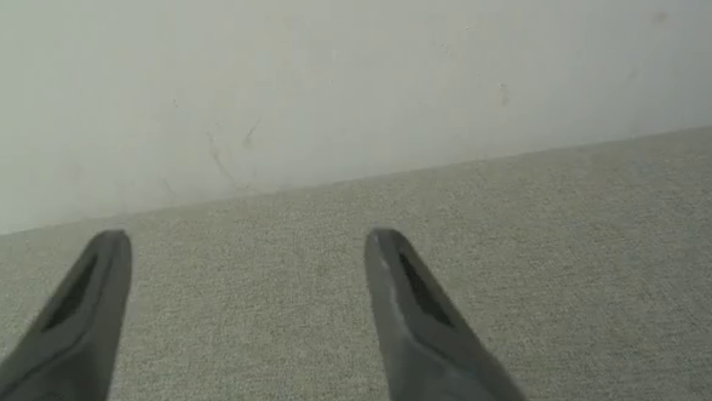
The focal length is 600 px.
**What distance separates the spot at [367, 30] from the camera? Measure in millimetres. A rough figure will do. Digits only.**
491

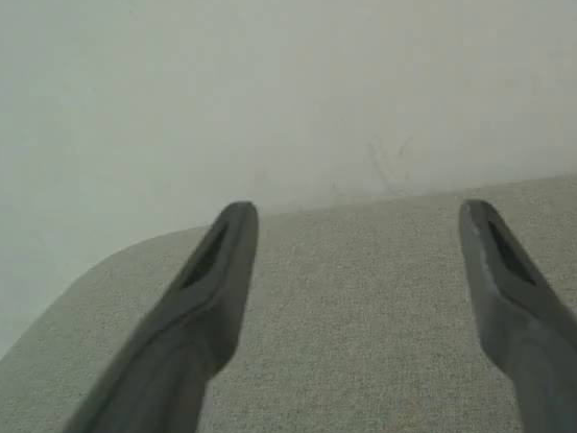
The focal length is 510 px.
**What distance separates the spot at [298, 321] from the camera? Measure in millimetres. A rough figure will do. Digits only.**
341

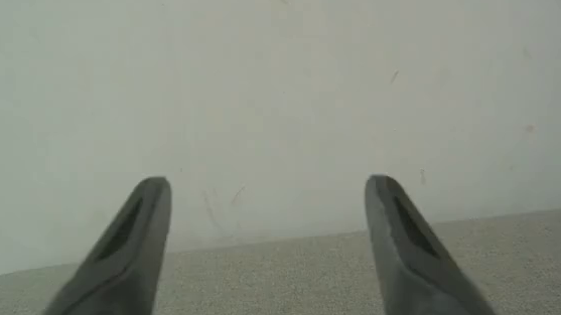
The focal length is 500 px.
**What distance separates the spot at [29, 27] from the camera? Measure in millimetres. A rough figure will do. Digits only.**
513

